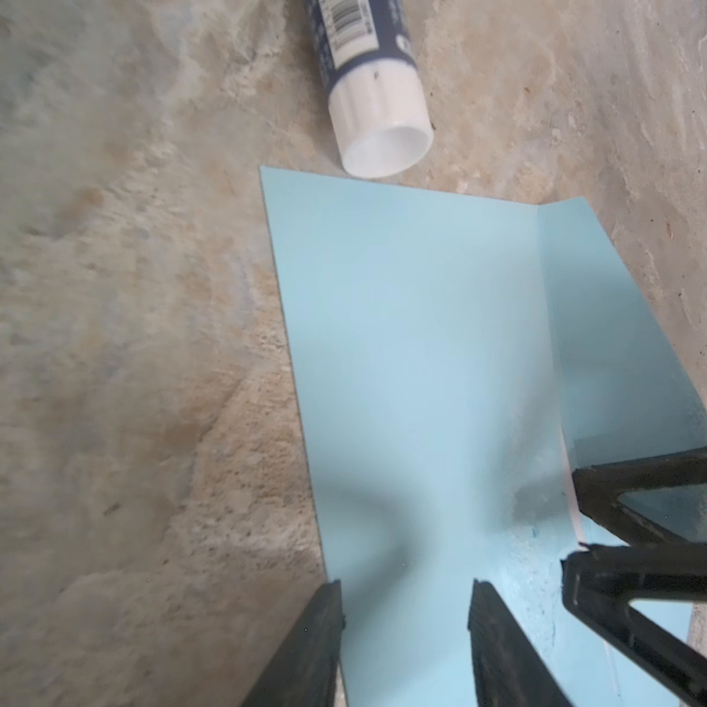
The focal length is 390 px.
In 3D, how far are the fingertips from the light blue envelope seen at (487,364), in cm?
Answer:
It measures 7 cm.
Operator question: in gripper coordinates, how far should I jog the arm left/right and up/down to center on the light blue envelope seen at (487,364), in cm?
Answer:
It's 3 cm to the right and 3 cm up in the gripper's frame.
